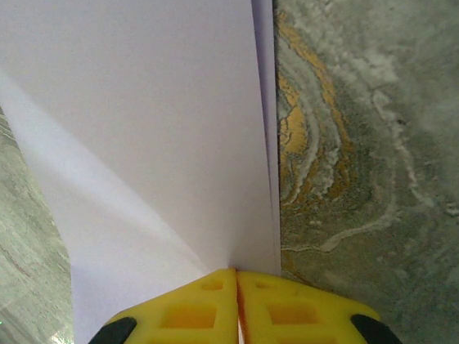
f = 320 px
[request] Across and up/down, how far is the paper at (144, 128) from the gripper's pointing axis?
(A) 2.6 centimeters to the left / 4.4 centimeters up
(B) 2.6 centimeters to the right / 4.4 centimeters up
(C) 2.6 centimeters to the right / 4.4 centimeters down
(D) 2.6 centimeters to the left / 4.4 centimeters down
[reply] (A)
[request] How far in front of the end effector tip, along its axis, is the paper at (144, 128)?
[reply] 0.9 centimeters
